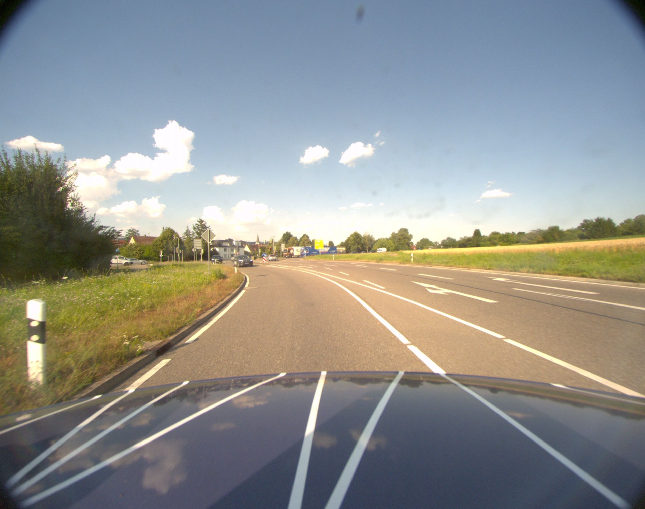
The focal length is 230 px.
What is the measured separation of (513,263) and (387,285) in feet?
32.5

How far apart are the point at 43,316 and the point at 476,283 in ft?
45.2

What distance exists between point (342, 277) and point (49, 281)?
59.0ft

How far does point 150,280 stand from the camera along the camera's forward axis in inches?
434

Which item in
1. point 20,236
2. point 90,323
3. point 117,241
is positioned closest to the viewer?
point 90,323

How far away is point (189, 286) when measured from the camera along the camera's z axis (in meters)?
9.35

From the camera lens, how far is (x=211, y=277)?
41.5 feet

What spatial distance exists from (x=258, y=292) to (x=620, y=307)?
37.7 feet

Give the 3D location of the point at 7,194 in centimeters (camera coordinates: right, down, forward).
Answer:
(-2004, -380, 1481)

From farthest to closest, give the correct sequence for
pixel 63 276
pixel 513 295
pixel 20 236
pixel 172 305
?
pixel 63 276 > pixel 20 236 > pixel 513 295 > pixel 172 305

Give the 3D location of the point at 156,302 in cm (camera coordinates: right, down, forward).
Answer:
(-491, 141, 679)

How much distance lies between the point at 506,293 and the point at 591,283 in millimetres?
3418

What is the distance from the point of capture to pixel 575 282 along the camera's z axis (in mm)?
8631

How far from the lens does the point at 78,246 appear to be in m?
16.1

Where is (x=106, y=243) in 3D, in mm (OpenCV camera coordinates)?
(-18499, -937, 19801)

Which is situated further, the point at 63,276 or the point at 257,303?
the point at 63,276

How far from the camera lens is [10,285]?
1203 cm

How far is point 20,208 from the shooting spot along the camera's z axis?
1567 cm

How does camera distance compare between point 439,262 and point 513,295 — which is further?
point 439,262

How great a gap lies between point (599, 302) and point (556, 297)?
3.03ft

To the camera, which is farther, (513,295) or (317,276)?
(317,276)

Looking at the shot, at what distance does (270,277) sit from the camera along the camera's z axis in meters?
16.5

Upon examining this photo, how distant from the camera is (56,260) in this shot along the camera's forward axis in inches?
581
